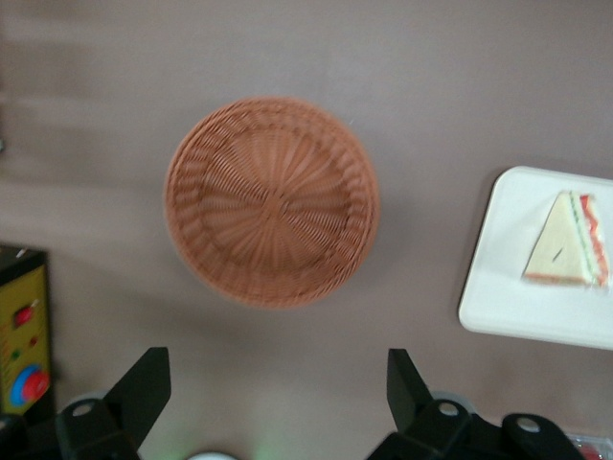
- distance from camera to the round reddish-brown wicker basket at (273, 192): 21.4 inches
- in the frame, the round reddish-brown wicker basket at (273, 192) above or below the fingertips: Above
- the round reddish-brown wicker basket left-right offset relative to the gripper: Left 1.5 inches
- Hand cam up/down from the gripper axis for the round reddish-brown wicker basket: Up
